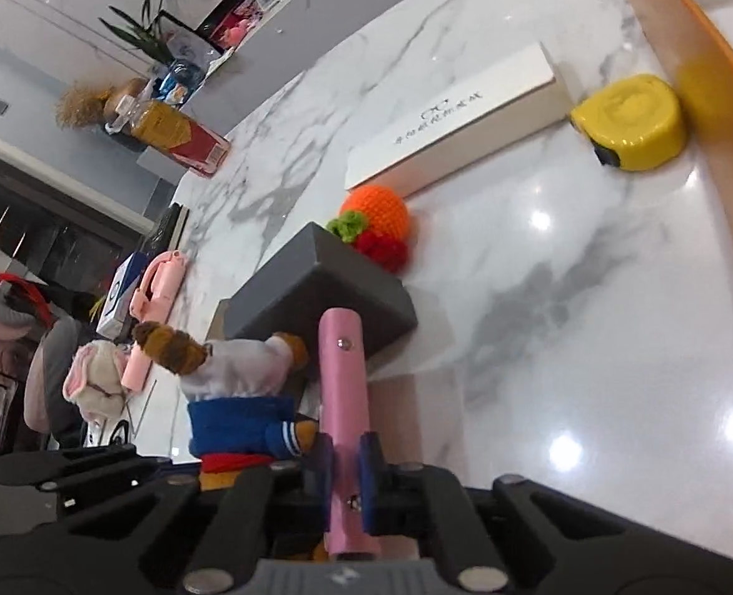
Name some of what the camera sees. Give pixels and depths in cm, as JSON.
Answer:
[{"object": "flat pink case", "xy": [345, 389], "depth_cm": 16.1}]

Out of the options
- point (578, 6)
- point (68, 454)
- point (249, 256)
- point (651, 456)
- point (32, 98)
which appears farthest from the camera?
point (32, 98)

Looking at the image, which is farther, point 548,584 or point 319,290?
point 319,290

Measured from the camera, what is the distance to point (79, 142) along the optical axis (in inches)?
92.42

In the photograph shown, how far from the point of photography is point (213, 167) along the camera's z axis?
0.67 m

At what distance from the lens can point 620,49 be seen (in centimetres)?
23.4

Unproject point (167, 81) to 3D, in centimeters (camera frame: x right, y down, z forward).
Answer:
(-100.3, -113.2, 208.0)

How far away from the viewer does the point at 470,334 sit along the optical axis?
0.23 meters

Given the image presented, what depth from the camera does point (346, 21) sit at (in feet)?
5.36

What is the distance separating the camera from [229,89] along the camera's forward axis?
78.20 inches

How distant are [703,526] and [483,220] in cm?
19.2

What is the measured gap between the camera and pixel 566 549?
6.0 cm

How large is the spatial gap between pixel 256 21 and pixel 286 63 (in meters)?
0.28

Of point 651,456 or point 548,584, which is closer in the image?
point 548,584

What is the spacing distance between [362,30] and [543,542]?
1.973 ft

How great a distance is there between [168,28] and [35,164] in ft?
3.64

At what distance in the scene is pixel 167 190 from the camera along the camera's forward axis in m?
2.69

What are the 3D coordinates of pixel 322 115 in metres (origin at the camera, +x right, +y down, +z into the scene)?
(-0.046, -0.198, 0.483)
